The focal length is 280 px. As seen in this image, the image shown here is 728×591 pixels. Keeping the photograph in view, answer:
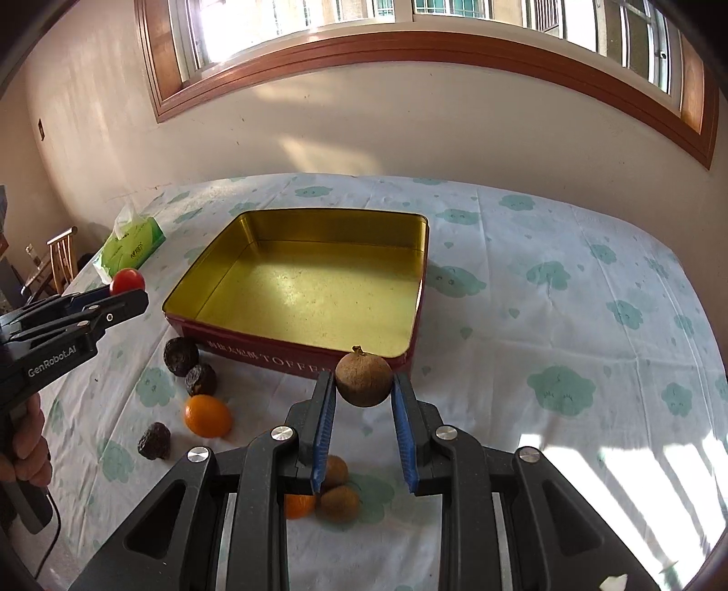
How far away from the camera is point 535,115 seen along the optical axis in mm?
362

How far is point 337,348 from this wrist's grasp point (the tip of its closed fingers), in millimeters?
112

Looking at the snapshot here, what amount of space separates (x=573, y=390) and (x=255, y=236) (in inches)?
15.92

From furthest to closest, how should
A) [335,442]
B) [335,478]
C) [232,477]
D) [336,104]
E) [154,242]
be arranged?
1. [336,104]
2. [154,242]
3. [335,442]
4. [335,478]
5. [232,477]

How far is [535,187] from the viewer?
0.469 meters

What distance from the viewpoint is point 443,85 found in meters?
0.388

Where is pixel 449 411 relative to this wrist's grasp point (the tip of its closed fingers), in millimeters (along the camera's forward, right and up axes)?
(61, 63, -39)

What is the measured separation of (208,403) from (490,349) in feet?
0.760

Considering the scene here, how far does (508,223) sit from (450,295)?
0.179 metres

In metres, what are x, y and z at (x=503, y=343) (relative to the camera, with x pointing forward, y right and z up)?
(0.222, 0.122, -0.030)

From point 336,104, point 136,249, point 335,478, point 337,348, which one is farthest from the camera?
point 336,104

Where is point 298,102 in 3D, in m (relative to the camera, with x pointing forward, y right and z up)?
(0.491, -0.144, 0.461)

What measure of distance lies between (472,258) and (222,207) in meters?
0.446

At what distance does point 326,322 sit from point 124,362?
258 mm

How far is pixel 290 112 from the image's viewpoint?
51.4cm

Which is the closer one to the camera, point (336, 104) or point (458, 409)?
point (458, 409)

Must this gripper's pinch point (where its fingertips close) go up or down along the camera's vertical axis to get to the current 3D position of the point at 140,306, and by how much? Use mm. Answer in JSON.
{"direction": "up", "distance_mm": 38}

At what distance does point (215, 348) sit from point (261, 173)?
2.003ft

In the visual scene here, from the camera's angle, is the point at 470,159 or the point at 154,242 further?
the point at 470,159

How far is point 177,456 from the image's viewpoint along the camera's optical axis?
0.575ft

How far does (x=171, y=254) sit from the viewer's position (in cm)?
37.7

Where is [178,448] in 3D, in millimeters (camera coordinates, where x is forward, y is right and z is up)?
(180, -158, -120)

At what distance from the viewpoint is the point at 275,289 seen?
0.293 metres

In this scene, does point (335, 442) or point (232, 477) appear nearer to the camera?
point (232, 477)

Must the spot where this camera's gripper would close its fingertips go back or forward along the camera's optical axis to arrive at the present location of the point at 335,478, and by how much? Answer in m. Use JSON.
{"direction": "forward", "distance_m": 0.023}

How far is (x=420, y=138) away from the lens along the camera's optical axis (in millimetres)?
490

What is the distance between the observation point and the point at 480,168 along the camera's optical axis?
1.611 ft
